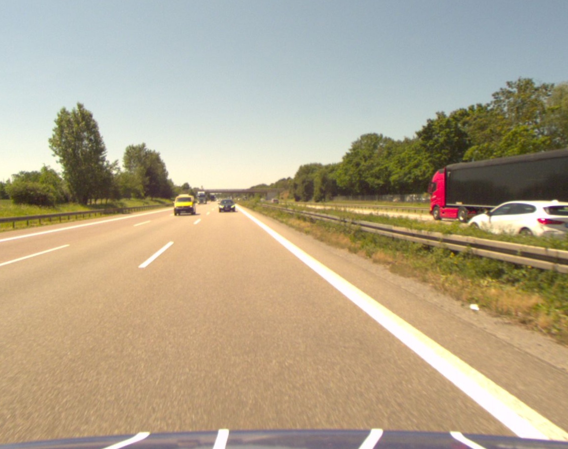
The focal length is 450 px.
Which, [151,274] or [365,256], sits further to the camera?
[365,256]

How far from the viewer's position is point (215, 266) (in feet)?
35.3

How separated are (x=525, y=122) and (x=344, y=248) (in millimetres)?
59451

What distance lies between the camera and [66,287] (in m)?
8.49

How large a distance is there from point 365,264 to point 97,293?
6.32m

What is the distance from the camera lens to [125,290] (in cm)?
819

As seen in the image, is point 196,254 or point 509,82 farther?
point 509,82

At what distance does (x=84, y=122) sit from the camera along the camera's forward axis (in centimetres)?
5274

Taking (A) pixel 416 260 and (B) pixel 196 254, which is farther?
(B) pixel 196 254

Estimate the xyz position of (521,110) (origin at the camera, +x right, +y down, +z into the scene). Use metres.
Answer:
(28.78, -14.31, 60.18)

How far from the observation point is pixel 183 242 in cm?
1663

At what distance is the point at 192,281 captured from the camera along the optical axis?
8.96 metres

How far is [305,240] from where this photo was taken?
17186 millimetres

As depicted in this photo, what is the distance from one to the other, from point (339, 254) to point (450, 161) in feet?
227

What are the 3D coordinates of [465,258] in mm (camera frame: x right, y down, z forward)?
(3172, 598, 8732)

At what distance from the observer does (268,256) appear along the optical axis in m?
12.3

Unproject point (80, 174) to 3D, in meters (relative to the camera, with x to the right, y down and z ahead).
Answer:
(-25.62, -6.25, 53.26)

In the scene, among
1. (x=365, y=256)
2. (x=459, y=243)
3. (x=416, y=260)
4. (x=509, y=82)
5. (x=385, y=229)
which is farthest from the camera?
(x=509, y=82)

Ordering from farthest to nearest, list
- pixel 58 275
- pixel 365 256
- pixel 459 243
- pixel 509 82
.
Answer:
pixel 509 82 → pixel 365 256 → pixel 58 275 → pixel 459 243

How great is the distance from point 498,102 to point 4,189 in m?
61.0

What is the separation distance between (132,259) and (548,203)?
68.4ft

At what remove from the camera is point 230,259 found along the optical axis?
470 inches

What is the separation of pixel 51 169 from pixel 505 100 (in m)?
58.3
